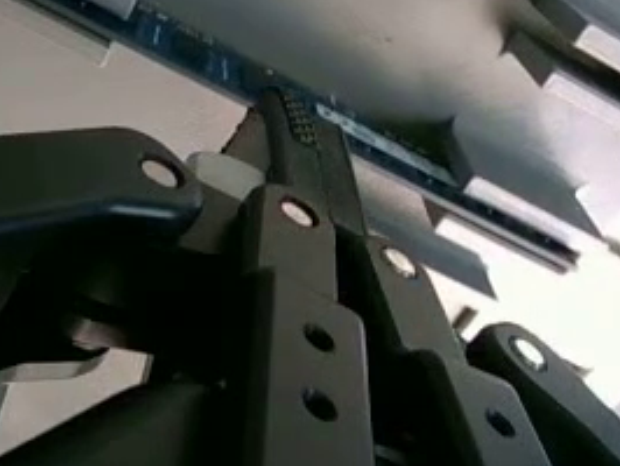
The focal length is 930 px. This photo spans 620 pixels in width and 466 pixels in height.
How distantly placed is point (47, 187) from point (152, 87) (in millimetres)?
100

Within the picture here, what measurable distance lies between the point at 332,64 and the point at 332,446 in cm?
12.8

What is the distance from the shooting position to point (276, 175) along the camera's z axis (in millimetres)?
141

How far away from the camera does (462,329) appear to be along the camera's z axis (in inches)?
8.85

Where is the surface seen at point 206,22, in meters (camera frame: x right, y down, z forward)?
(-0.022, -0.044, 0.192)

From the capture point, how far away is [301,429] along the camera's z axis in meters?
0.083

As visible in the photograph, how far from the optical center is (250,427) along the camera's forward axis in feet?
0.265

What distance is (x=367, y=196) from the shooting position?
0.215 metres

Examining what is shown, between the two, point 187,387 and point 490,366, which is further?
point 490,366

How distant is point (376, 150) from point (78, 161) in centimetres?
8.9

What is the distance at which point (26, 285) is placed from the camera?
10.7 centimetres

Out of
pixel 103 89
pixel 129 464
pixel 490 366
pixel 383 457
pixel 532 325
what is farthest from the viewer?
pixel 532 325

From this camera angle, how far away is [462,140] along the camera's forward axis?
0.669 feet

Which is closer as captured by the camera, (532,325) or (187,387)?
(187,387)

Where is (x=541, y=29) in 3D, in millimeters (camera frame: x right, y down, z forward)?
(48, -43, 198)

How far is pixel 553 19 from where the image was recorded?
0.607 ft

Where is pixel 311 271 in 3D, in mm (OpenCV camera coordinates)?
(0, 5, 114)

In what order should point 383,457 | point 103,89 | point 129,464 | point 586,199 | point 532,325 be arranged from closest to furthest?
point 129,464 < point 383,457 < point 103,89 < point 586,199 < point 532,325

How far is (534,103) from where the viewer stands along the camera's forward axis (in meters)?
0.207

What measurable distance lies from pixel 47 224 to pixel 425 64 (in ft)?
0.394

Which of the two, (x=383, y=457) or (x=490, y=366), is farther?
(x=490, y=366)

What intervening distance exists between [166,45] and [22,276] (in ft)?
0.264

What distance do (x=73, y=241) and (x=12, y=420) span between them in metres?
0.163
